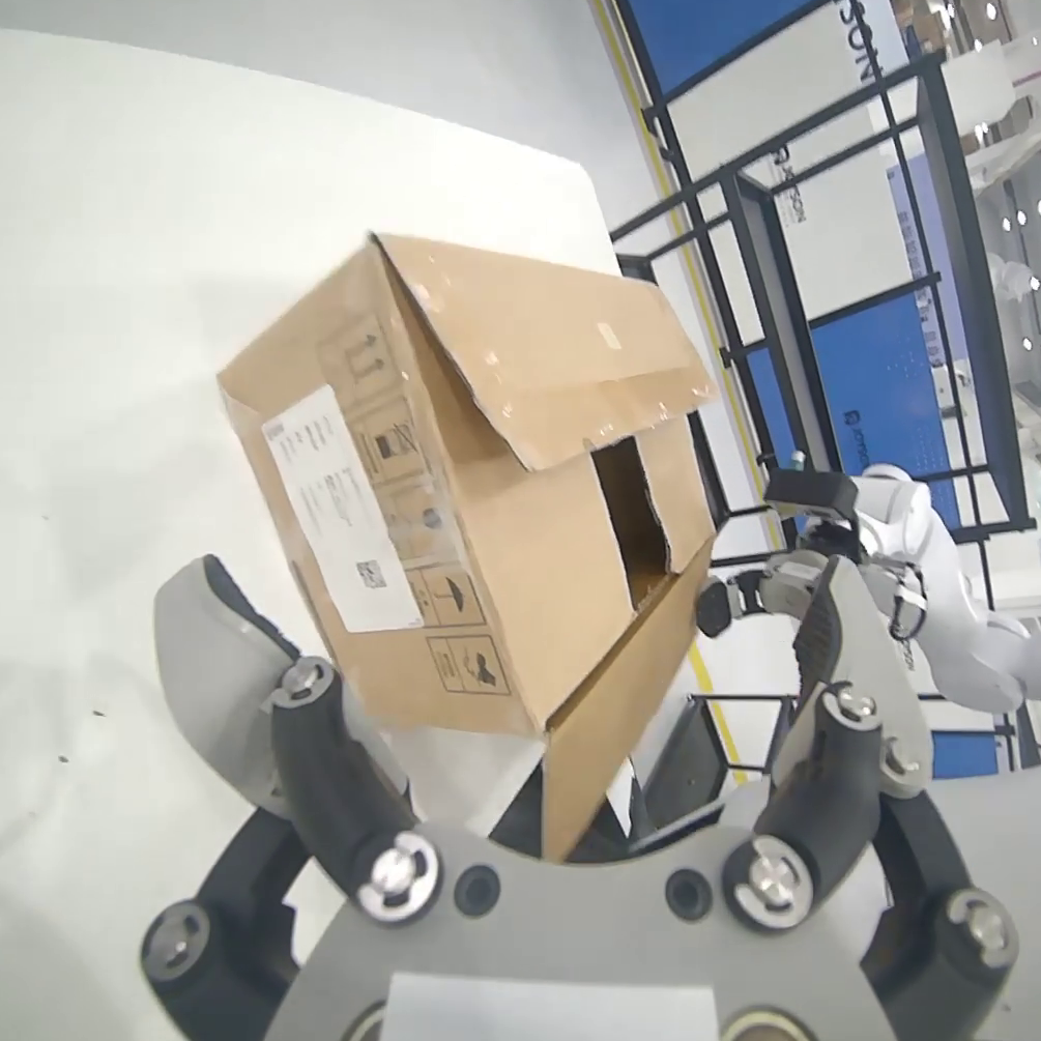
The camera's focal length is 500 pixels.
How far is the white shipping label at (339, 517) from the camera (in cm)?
25.9
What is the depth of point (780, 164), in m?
2.483
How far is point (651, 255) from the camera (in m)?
1.343
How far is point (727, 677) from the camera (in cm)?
245.7
